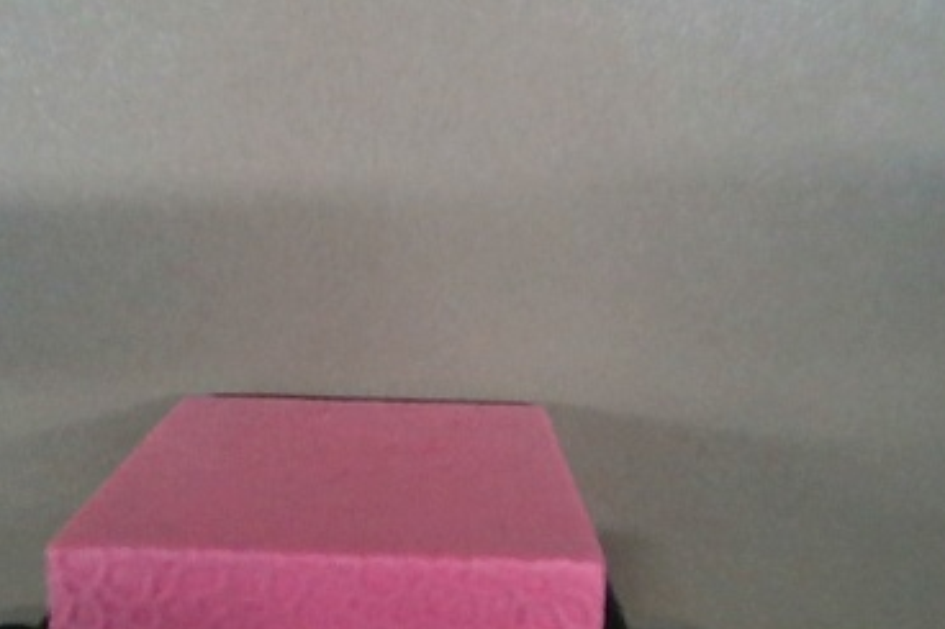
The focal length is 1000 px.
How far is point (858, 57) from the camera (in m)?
0.156
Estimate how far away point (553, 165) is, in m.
0.161
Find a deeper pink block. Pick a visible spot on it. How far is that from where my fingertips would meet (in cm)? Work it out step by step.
Where the fingertips would meet: at (353, 587), depth ≈ 16.4 cm
Deeper pink block: at (347, 584), depth ≈ 10.4 cm
Ahead = object depth − fingertip depth = 10.4 − 16.4 = -6.0 cm
Right of the fingertips ≈ 0.3 cm
Down from the fingertips ≈ -2.3 cm
Distance = √(ahead² + right² + down²) = √((-6.0)² + 0.3² + (-2.3)²) = 6.4 cm
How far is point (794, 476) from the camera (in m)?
0.164
